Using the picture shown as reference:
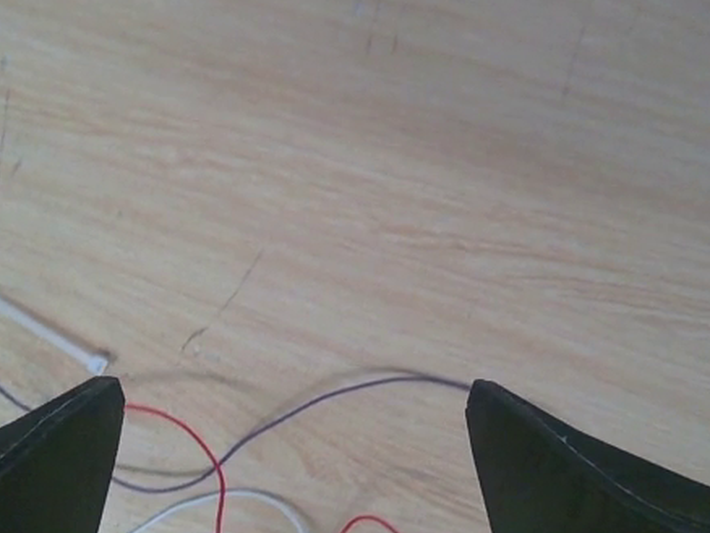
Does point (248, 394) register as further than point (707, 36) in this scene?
No

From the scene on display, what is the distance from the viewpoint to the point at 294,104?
314mm

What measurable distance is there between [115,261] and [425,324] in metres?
0.153

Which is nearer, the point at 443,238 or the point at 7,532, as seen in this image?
the point at 7,532

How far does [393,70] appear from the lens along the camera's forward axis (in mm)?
321

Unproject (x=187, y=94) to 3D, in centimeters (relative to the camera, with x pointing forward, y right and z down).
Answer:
(30.8, -8.1, -8.2)

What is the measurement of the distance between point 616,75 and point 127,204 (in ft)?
0.821

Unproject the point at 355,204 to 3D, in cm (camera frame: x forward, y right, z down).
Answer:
(31.5, 0.0, -3.0)

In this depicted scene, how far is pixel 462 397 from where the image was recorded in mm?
316

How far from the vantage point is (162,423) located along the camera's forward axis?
11.73 inches

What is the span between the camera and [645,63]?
0.336m

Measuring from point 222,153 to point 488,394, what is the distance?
0.210 m

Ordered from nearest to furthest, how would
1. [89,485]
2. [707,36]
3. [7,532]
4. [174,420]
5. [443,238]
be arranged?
[7,532], [89,485], [174,420], [443,238], [707,36]

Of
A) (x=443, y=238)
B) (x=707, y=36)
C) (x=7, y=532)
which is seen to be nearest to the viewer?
(x=7, y=532)

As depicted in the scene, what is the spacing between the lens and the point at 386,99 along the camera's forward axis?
0.319 m

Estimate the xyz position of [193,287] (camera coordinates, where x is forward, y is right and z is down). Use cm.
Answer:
(30.4, -7.8, 1.0)

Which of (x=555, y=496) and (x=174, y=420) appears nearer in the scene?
(x=555, y=496)

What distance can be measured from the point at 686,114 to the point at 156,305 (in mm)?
281

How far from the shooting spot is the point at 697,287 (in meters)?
0.333

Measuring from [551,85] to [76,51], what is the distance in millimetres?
232

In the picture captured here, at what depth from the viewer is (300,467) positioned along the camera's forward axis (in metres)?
0.305

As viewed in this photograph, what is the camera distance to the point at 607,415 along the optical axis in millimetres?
324

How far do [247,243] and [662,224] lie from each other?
0.209 m
